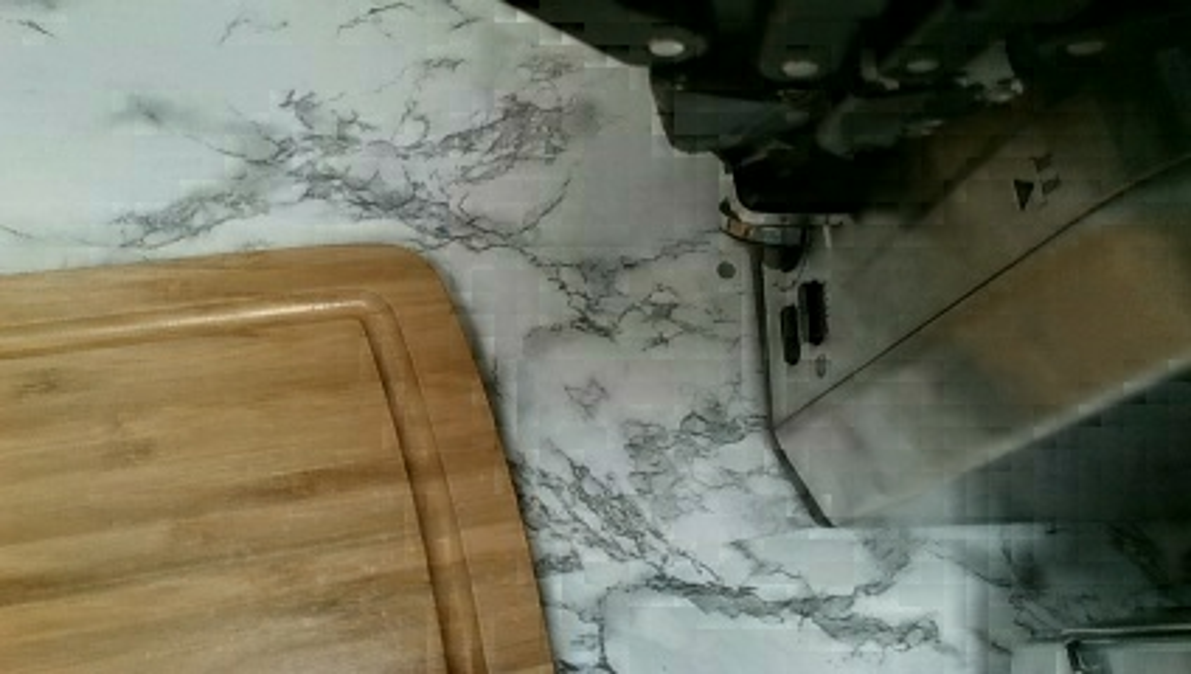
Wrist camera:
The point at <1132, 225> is 6.1 inches above the countertop.
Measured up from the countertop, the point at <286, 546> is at 0.7 inches.
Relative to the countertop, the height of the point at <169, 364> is 0.8 inches.
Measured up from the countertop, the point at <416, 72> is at 0.0 inches.
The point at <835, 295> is 2.9 inches above the countertop.
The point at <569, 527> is 0.0 inches above the countertop.
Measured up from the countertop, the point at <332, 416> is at 0.7 inches.
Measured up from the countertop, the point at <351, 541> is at 0.7 inches.
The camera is 10.0 inches above the countertop.
